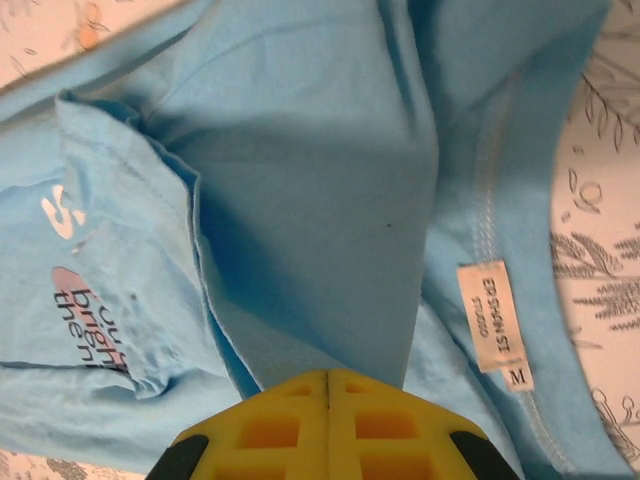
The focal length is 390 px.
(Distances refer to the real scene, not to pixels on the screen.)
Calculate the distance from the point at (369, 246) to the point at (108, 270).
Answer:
approx 0.158 m
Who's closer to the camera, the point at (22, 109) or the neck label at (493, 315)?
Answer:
The neck label at (493, 315) is nearer the lens.
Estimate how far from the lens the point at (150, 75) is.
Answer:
Roughly 0.164 m from the viewpoint.
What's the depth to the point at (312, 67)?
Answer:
It's about 0.133 m away.
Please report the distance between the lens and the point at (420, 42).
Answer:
The depth is 0.121 m.
